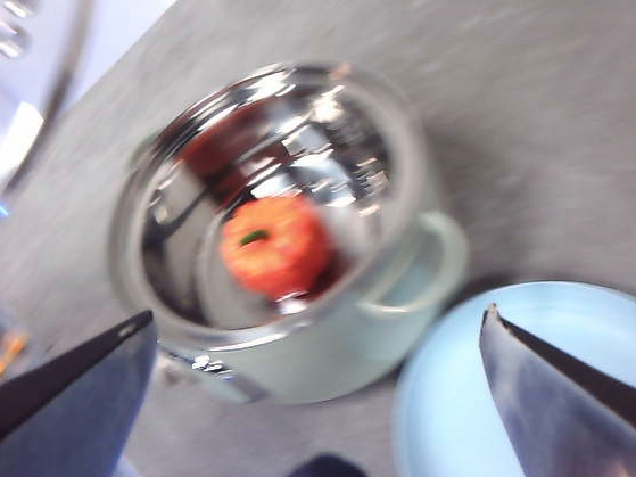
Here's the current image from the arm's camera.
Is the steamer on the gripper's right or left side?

Confirmed: left.

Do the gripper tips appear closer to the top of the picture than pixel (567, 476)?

Yes.

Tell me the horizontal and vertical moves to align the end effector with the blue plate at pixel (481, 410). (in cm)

The offset is 11.1cm to the right and 17.3cm down.

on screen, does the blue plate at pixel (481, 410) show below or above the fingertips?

In the camera image, the blue plate at pixel (481, 410) is below the fingertips.

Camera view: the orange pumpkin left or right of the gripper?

Left, judging by the image.

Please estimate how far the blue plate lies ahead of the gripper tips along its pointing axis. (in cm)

The blue plate: 16.6cm.

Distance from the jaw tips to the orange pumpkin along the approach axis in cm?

21.7cm more.

